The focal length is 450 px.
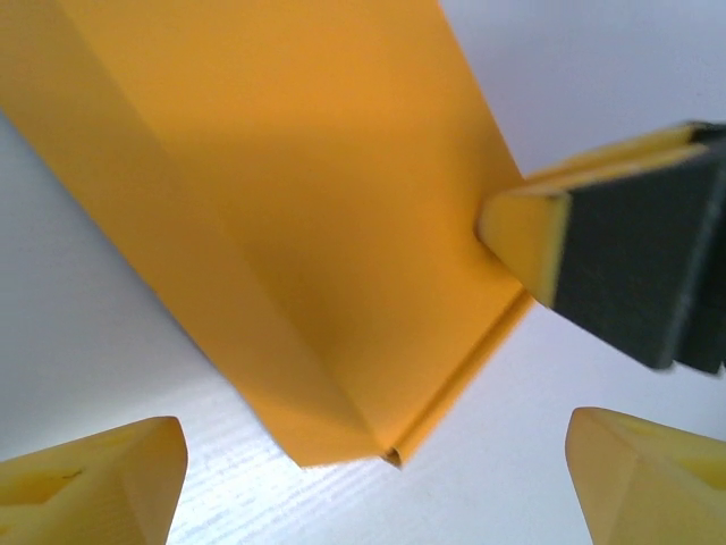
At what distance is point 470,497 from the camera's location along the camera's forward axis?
0.655 ft

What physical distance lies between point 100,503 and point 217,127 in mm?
89

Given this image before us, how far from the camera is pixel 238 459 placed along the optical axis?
143mm

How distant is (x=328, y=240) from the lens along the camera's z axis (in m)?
0.13

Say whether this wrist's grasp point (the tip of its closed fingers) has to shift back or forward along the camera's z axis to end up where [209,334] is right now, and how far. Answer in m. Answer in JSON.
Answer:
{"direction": "forward", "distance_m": 0.038}

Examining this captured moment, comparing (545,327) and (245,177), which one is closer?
(245,177)

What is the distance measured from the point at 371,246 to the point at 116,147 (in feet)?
0.24

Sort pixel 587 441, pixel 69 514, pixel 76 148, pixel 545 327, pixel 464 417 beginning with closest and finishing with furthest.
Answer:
pixel 69 514
pixel 587 441
pixel 76 148
pixel 464 417
pixel 545 327

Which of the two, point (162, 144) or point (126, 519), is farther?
point (162, 144)

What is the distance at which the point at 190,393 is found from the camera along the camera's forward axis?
0.14 metres

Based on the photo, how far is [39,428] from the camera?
114mm

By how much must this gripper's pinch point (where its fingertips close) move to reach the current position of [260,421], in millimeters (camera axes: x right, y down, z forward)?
(-35, 15, 54)

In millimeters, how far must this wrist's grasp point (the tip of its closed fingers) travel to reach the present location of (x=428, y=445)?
105

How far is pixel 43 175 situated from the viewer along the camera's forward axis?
11.7 centimetres

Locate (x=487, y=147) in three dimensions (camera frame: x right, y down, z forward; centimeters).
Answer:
(4.5, -4.4, 15.5)

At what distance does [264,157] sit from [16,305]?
0.07m

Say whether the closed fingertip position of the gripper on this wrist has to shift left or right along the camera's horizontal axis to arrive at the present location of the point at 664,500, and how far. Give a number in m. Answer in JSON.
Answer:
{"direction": "right", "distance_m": 0.042}

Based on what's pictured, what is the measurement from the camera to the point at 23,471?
72 millimetres

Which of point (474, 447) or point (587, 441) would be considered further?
point (474, 447)

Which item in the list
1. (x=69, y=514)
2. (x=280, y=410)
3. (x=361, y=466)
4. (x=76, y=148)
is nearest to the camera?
(x=69, y=514)

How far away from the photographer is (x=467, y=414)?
0.20 metres

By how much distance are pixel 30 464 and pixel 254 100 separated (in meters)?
0.10

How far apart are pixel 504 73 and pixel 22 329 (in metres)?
0.22

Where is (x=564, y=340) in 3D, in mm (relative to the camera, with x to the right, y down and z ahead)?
(112, 37, 242)

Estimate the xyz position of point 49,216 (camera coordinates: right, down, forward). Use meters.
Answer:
(-0.082, -0.015, 0.117)

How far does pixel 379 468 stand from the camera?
173 mm

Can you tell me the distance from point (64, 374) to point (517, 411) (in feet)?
0.63
